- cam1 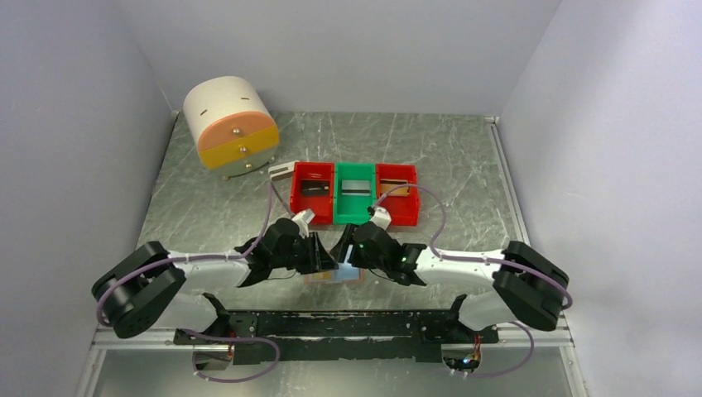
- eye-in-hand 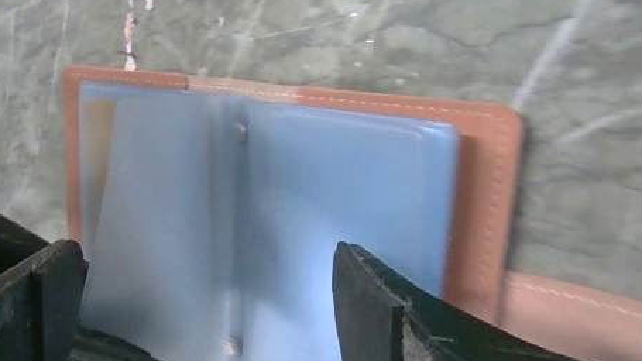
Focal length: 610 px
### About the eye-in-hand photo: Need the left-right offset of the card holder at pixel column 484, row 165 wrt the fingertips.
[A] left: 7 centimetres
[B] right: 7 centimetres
B

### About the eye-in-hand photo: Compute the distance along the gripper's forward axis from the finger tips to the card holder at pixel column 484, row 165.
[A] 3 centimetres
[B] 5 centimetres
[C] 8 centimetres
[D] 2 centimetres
D

